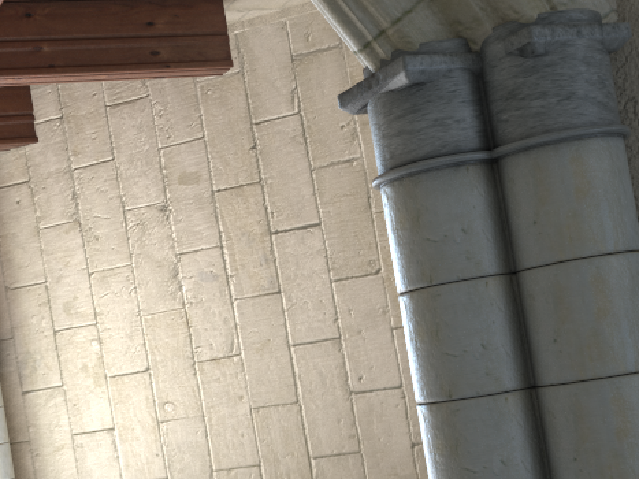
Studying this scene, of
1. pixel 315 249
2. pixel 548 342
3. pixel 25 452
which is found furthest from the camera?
pixel 25 452

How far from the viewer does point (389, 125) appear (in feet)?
8.24

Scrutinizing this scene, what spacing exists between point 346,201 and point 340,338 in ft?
2.63

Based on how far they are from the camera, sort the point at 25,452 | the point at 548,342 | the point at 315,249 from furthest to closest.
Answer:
the point at 25,452 → the point at 315,249 → the point at 548,342

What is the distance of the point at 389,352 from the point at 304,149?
1302 mm

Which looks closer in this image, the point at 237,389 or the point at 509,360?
the point at 509,360

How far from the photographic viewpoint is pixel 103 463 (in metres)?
7.54

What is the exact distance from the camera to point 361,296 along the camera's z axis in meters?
7.12

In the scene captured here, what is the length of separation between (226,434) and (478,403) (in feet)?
16.6

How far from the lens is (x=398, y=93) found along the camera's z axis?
2492mm

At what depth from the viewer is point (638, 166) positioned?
2.57 metres

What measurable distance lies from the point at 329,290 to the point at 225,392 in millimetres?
899

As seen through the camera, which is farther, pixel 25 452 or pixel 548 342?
pixel 25 452

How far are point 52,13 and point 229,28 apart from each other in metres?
1.34

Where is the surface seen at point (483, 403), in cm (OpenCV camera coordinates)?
(32, 32, 240)

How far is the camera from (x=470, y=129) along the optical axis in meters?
2.47

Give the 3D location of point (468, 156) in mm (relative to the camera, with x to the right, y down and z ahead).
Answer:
(291, -160, 2443)

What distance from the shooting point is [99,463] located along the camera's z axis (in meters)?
7.55

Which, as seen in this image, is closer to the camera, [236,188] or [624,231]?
[624,231]

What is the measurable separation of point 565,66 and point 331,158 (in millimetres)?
4837

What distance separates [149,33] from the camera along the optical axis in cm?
667

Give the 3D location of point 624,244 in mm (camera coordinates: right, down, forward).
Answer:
(584, 12, 2395)

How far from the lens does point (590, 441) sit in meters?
2.34
